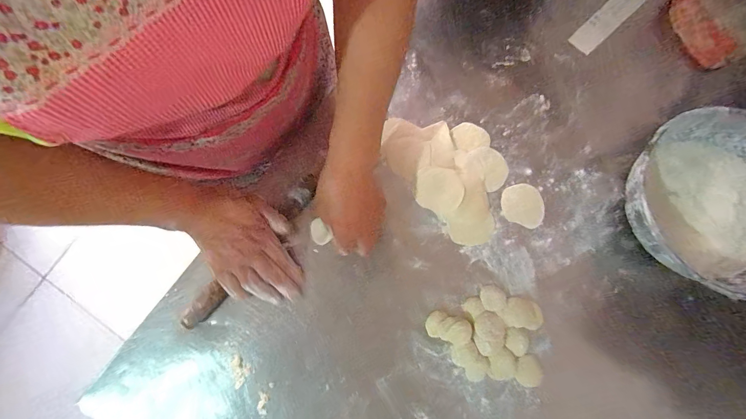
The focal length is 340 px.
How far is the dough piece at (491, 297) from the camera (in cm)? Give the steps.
Edge pixels: (479, 297), (507, 297)
Actual size ≈ 3.6 cm
Apparent size = 507 - 479 = 28 px
Depth = focal length · actual size / apparent size = 340 · 3.6 / 28 = 43.7 cm
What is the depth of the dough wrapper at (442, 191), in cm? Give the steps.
Edge pixels: (415, 191), (464, 191)
Actual size ≈ 7.0 cm
Apparent size = 464 - 415 = 49 px
Depth = focal length · actual size / apparent size = 340 · 7.0 / 49 = 48.6 cm
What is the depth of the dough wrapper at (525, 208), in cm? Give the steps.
Edge pixels: (526, 183), (526, 228)
Actual size ≈ 6.2 cm
Apparent size = 228 - 183 = 45 px
Depth = focal length · actual size / apparent size = 340 · 6.2 / 45 = 46.8 cm
